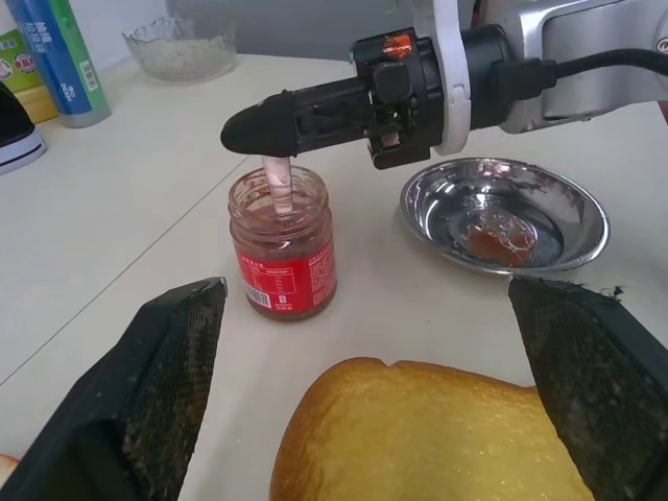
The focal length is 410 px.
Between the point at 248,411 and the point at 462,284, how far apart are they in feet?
0.507

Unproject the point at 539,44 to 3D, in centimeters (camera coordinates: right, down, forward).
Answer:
(8.2, -8.6, 16.5)

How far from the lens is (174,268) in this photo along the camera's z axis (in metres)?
0.301

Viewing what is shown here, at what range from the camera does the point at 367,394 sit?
19.3 cm

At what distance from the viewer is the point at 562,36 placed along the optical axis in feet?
0.539

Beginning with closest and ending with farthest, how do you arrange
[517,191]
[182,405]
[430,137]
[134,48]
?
[182,405] → [430,137] → [517,191] → [134,48]

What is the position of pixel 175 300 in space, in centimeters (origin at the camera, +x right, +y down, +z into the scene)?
(-3.0, 0.8, 7.7)

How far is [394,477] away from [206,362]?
0.115 metres

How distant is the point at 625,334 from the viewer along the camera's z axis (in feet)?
0.210

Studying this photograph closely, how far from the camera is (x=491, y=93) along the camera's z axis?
0.174 meters

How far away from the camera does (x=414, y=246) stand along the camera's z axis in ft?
0.992

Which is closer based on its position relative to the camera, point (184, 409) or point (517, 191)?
point (184, 409)

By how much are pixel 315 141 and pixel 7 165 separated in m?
0.420

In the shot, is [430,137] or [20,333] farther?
[20,333]

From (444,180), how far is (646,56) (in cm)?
18.1

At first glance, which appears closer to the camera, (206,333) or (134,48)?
(206,333)

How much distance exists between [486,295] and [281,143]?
0.531 ft

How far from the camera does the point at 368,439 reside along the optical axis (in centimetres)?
17.7

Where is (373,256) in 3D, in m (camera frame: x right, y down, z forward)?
(0.027, 0.000, 0.298)

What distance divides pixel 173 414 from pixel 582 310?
0.236 ft

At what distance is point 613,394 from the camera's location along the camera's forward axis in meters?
0.064

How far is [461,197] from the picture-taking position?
0.329 m

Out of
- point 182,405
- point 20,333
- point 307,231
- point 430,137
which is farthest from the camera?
point 20,333
